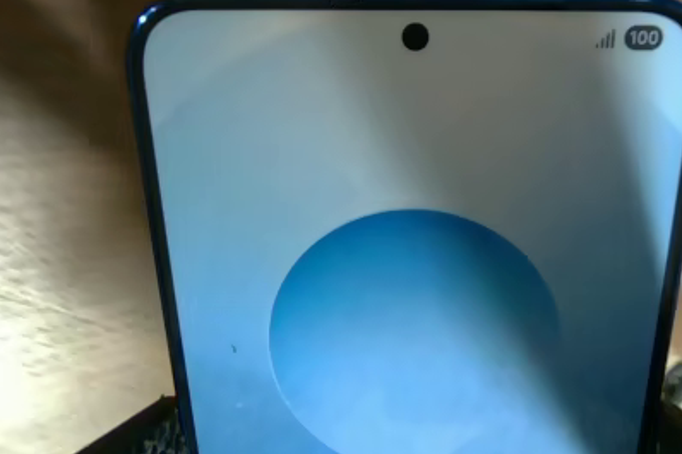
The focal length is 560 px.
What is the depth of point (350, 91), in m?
0.071
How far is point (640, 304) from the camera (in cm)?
7.9
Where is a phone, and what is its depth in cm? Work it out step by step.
Pixel: (420, 151)
Endpoints: (158, 268), (679, 268)
Span in pixels = 679 - 158 = 521 px
Physical span ~ 7.3 cm
Depth = focal length * physical span / span in pixels = 560 * 7.3 / 521 = 7.8 cm
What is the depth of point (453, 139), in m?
0.072
